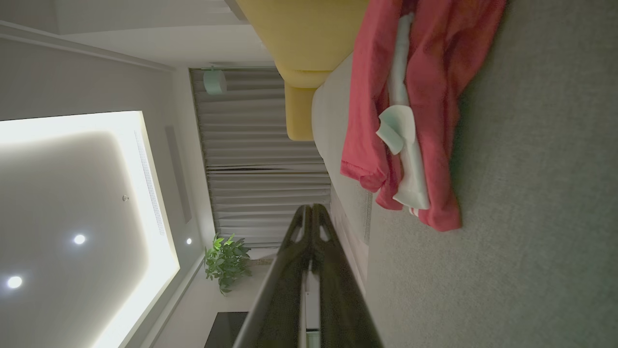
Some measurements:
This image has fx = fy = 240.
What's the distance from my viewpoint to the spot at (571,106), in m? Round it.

0.10

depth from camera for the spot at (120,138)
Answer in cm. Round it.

262

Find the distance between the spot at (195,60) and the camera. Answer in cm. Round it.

280

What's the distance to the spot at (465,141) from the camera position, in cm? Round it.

17

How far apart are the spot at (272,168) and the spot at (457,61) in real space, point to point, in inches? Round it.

151

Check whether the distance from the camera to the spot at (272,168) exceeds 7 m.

No

